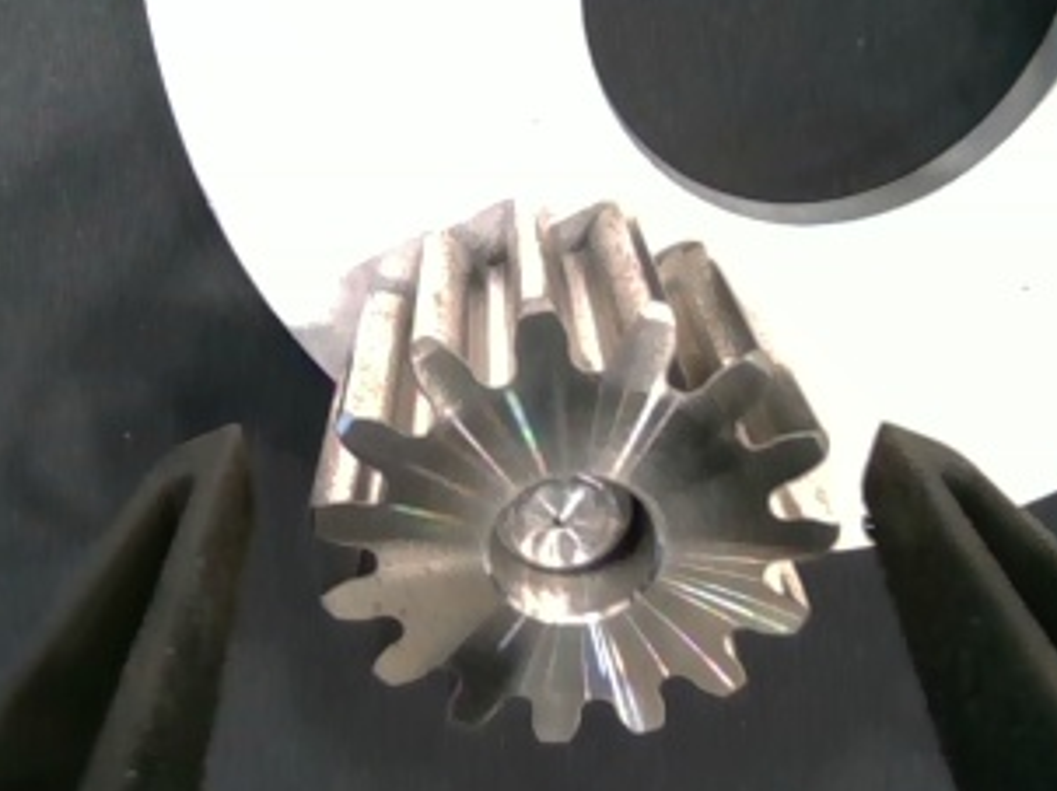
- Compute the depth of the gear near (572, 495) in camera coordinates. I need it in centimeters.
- 11.1 centimeters.
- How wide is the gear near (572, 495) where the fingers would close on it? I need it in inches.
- 1.9 inches.
